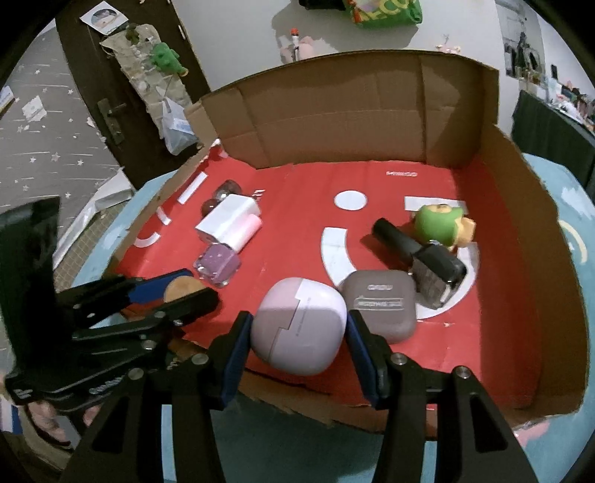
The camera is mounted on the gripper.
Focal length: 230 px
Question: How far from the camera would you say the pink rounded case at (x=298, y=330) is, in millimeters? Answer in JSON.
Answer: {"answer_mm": 100}

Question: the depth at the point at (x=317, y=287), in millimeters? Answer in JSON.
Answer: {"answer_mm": 116}

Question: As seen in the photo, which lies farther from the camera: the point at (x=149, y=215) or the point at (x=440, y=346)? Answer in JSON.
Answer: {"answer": "point at (x=149, y=215)"}

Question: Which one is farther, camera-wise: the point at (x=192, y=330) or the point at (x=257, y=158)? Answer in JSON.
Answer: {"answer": "point at (x=257, y=158)"}

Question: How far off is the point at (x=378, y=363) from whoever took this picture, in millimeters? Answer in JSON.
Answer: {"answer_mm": 73}

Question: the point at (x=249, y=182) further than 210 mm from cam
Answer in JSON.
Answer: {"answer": true}

